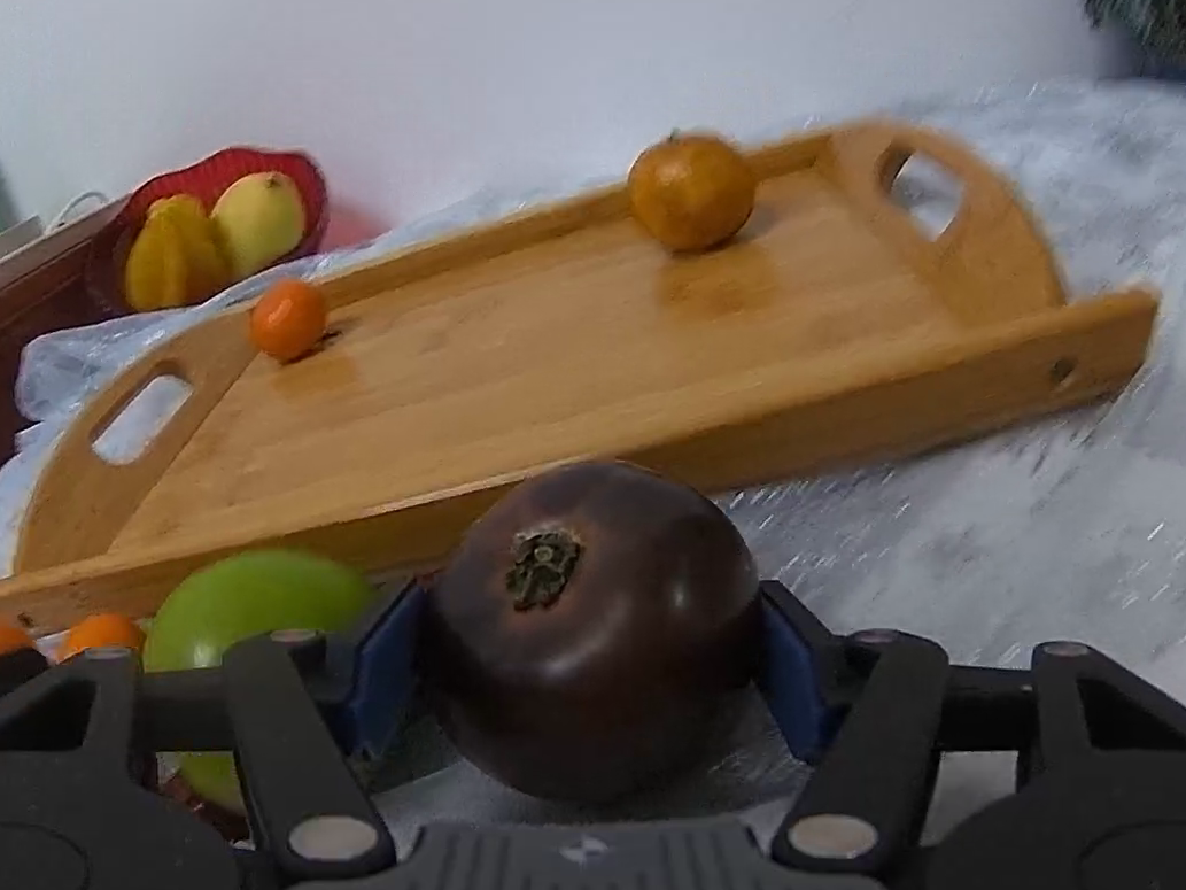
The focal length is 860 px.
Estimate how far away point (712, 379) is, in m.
0.254
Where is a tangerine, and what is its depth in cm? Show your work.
Pixel: (689, 185)
Endpoints: (650, 148), (735, 233)
Span in pixels = √((735 - 650)² + (233 - 148)²) = 120 px
Actual span ≈ 4.9 cm
Distance = focal length × actual span / span in pixels = 860 × 4.9 / 120 = 35.1 cm
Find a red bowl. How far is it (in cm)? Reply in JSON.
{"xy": [102, 288], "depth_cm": 61.1}
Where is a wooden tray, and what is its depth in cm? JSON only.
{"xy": [485, 356], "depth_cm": 32.1}
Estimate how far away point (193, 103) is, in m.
0.749
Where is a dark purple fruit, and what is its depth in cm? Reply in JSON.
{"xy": [594, 616], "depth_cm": 11.3}
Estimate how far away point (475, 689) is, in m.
0.116
